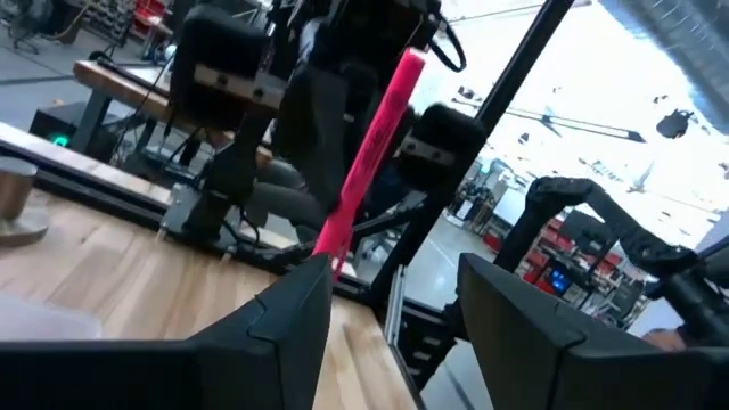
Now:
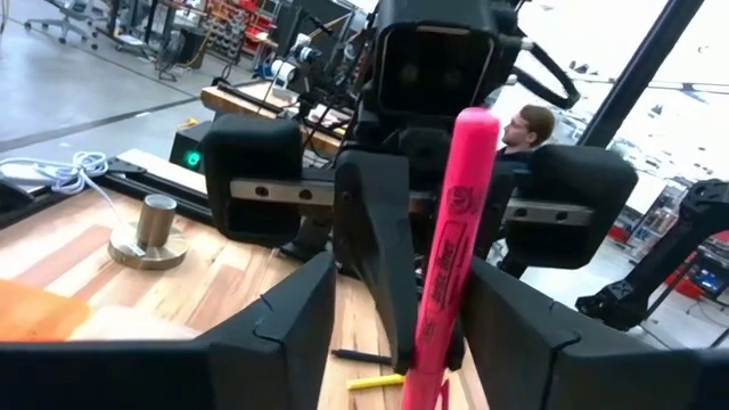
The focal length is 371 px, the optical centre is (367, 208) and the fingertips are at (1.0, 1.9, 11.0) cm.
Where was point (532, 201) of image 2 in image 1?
[419, 140]
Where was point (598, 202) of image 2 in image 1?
[460, 150]
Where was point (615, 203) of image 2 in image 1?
[471, 152]
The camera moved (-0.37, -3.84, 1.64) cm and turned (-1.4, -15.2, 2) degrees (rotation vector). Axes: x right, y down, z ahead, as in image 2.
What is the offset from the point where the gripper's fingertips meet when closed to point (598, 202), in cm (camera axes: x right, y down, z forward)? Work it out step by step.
Match in image 1: (460, 150)
Lens distortion: small
With the camera's turn undone = (460, 150) rotated by (1.4, 15.2, -2) degrees = (573, 128)
Disparity in y = 128 - 202 = -74 px
Pixels from centre = 128 - 208 = -80 px
Depth = (focal length * move down - pixels from centre * move ahead) / disparity = (371 * (-3.84) - (-80) * 1.64) / (-74) = (-1424.64 - (-131.2)) / (-74) = -1293.44 / (-74) = 17.5 cm
Right of the camera ≈ 11.1 cm
Down from the camera ≈ -0.3 cm
From the fingertips = (right, down, depth) - fingertips = (11.1, -0.3, 17.5) - (1.0, 1.9, 11.0) = (10.1, -2.2, 6.5) cm
Between the fingers? no
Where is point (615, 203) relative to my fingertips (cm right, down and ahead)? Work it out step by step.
Match in image 1: (471, 152)
Lens distortion: small
With the camera's turn undone = (471, 152) rotated by (1.4, 15.2, -2) degrees = (587, 129)
Disparity in y = 129 - 203 = -74 px
Pixels from centre = 129 - 208 = -79 px
Depth = (focal length * move down - pixels from centre * move ahead) / disparity = (371 * (-3.84) - (-79) * 1.64) / (-74) = (-1424.64 - (-129.56)) / (-74) = -1295.08 / (-74) = 17.5 cm
Right of the camera ≈ 11.9 cm
Down from the camera ≈ -0.3 cm
From the fingertips = (right, down, depth) - fingertips = (11.9, -0.3, 17.5) - (1.0, 1.9, 11.0) = (10.9, -2.2, 6.5) cm
Between the fingers? no
